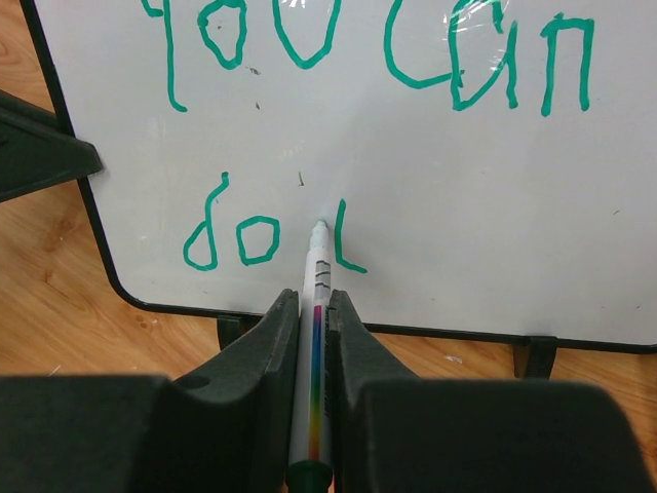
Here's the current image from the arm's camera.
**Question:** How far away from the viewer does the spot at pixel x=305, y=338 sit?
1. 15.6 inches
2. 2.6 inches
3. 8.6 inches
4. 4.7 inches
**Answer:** 4

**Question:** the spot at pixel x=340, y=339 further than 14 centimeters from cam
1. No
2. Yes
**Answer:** 1

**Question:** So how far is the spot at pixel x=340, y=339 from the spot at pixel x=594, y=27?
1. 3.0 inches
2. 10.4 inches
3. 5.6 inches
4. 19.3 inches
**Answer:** 3

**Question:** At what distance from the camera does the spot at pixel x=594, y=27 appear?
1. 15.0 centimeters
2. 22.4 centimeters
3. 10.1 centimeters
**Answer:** 1

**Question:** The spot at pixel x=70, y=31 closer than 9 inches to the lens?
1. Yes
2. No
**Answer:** 1

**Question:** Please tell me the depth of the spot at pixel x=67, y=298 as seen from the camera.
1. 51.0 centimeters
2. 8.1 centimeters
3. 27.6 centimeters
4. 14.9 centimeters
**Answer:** 3

